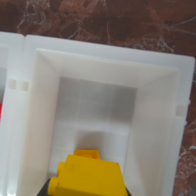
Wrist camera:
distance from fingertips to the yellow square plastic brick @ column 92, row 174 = 0.8 in.
